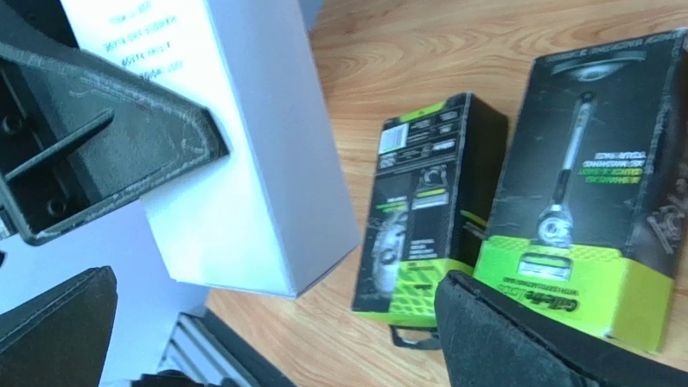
If the wrist turned the camera toward the box at pixel <605, 155>, would it be turning left or right?
A: left
B: right
Answer:
B
To centre the box at pixel <605, 155> by extending the frame, which side should I extend, left or right?
A: left
B: right
Answer:
B
